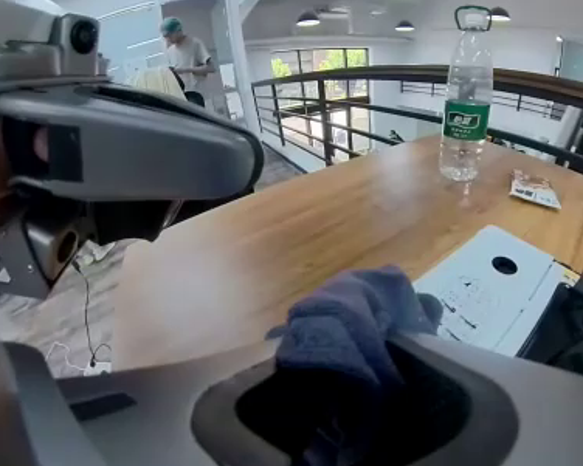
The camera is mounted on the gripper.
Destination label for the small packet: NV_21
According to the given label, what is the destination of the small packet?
The destination of the small packet is NV_21.

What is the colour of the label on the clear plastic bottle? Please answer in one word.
Green

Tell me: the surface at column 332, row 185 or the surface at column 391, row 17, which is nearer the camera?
The surface at column 332, row 185

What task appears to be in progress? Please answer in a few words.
Handling a cloth at a table

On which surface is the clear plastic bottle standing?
The clear plastic bottle is standing on the wooden table.

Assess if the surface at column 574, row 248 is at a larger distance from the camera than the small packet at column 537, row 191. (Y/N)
N

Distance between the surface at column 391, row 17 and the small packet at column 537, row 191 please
644.8 centimetres

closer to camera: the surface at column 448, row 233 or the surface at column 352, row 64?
The surface at column 448, row 233

